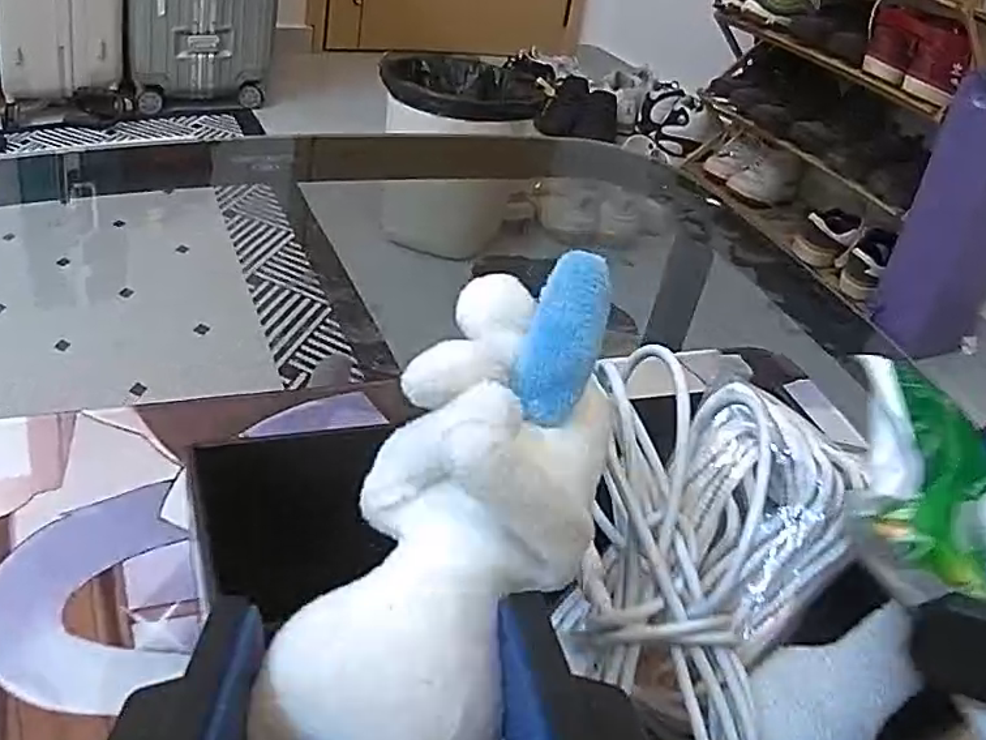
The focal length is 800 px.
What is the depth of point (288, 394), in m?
0.31
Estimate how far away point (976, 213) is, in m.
1.10
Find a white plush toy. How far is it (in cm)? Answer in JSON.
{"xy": [381, 683], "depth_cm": 10.7}
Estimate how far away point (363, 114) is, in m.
1.87
